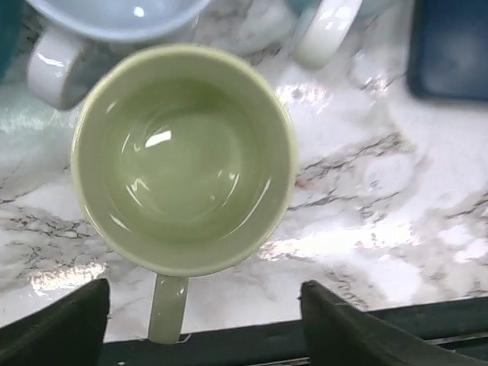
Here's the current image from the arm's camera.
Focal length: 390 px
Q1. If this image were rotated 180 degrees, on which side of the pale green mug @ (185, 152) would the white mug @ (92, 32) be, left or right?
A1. right

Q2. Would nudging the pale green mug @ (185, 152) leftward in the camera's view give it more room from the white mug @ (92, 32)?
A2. no

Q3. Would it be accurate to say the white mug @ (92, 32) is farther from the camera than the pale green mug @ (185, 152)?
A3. no

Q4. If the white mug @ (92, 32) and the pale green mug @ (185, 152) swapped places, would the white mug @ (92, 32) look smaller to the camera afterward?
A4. yes

